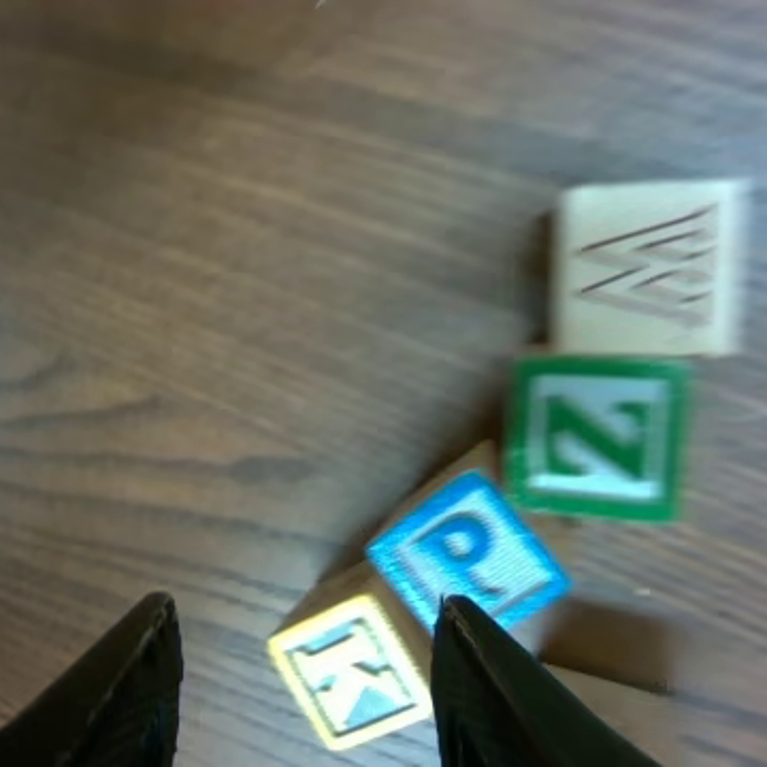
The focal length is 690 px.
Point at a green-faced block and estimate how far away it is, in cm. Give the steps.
Position in the image: (599, 405)
Opposite edges: (591, 514), (601, 358)
Size in the image = √((601 - 591)² + (514 - 358)²) = 156 px
Physical size ≈ 2.9 cm
Depth = focal length · physical size / size in the image = 690 · 2.9 / 156 = 12.8 cm
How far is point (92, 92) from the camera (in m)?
0.19
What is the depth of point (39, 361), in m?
0.21
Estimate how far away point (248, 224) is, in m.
0.18
